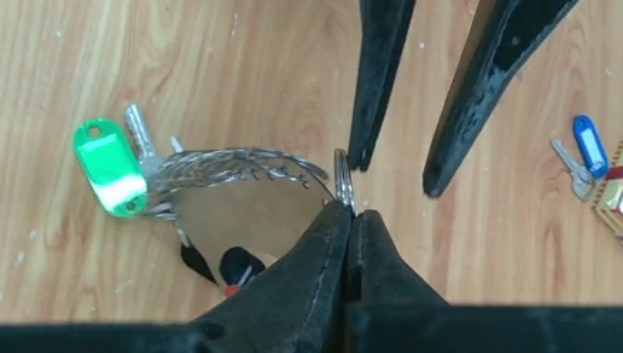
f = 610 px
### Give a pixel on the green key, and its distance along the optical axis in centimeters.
107,165, 28.2 cm

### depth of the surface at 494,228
38.8 cm

